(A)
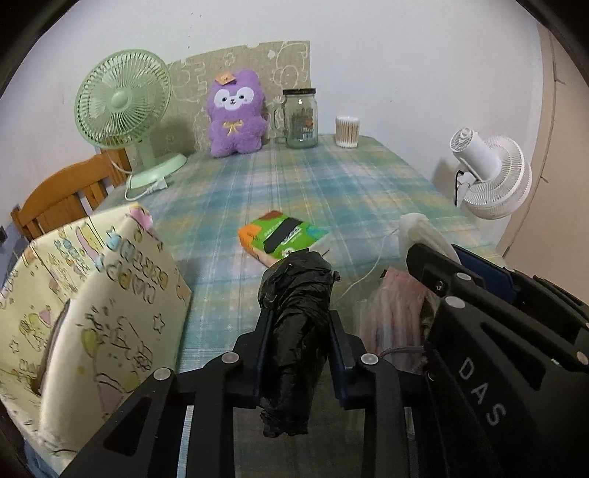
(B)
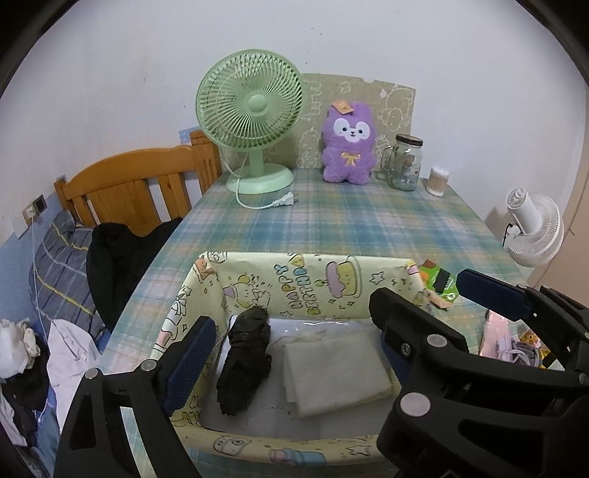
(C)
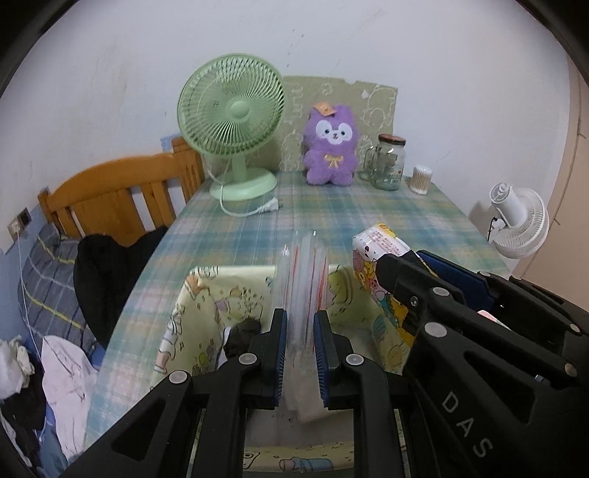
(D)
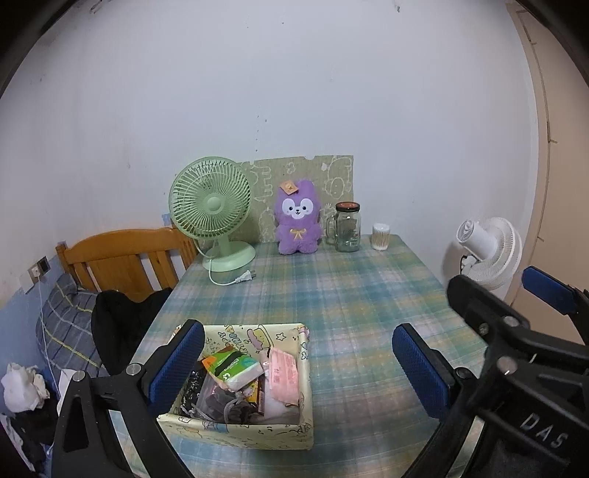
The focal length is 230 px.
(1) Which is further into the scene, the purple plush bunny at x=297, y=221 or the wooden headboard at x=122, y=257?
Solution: the wooden headboard
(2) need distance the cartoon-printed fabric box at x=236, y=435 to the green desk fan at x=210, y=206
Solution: ~0.463m
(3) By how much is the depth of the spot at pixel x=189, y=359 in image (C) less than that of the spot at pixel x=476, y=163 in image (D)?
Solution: 0.484m
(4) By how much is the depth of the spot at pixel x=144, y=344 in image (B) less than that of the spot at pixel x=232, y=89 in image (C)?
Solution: 0.092m
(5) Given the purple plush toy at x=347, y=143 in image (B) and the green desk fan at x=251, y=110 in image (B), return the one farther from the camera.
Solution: the purple plush toy
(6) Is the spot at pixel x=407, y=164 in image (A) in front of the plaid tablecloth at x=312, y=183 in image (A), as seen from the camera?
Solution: no
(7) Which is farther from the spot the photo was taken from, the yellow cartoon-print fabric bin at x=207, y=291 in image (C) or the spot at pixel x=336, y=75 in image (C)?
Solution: the spot at pixel x=336, y=75 in image (C)
